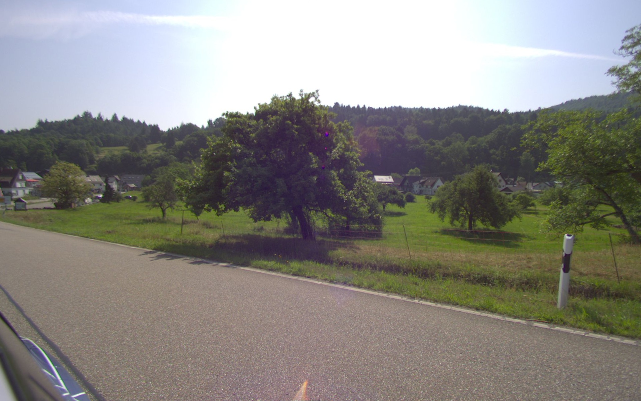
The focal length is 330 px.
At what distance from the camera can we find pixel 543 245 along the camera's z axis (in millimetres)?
40947

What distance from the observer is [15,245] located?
509 inches

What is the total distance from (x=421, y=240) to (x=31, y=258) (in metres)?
39.9

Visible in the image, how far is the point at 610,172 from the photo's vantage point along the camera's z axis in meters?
15.6

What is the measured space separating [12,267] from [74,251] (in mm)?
2776

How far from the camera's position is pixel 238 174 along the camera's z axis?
10.7 metres

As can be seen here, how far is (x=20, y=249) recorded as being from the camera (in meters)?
11.6

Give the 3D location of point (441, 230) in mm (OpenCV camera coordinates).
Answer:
(19194, 4583, 50718)

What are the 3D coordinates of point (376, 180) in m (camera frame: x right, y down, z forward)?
(2.40, -0.71, 13.16)

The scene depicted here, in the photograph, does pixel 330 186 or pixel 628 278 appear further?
pixel 330 186

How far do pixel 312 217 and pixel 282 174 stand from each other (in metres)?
5.03

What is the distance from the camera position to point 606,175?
665 inches

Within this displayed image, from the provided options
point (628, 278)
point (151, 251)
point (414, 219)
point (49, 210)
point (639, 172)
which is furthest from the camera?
point (49, 210)

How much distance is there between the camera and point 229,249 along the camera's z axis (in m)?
10.7

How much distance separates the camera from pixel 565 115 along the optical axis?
2011 centimetres

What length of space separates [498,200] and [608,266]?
4740cm

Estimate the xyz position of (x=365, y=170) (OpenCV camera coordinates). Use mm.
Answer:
(1987, -1128, 13240)

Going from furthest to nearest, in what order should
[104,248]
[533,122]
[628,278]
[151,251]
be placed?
[533,122], [104,248], [151,251], [628,278]

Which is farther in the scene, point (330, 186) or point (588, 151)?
point (588, 151)

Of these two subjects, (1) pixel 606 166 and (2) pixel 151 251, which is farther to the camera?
(1) pixel 606 166

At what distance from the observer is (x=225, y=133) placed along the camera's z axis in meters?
13.3

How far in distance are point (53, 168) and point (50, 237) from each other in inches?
3035

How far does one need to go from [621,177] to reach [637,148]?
4.59ft
